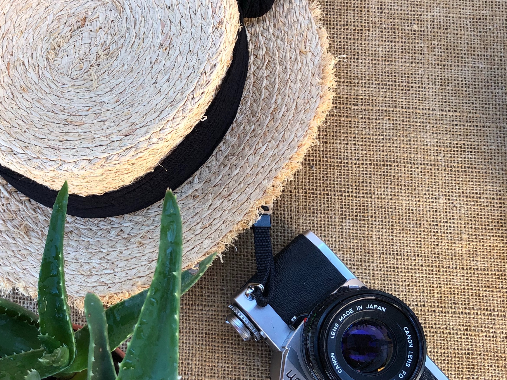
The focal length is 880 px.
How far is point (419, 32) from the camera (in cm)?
61.7
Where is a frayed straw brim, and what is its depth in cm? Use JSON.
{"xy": [132, 235], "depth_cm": 53.6}
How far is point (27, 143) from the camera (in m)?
0.47
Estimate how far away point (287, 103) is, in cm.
54.1
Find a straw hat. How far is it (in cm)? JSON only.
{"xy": [100, 78], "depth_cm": 47.4}
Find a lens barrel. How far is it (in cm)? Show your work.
Location: (364, 345)
Edges: (306, 318), (421, 372)
Span in the image = √((421 − 306)² + (372 − 318)²) = 127 px
Real span ≈ 7.1 cm
Distance = focal length × real span / span in the image = 880 × 7.1 / 127 = 49.2 cm
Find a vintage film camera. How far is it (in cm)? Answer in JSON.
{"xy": [342, 349], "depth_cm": 50.4}
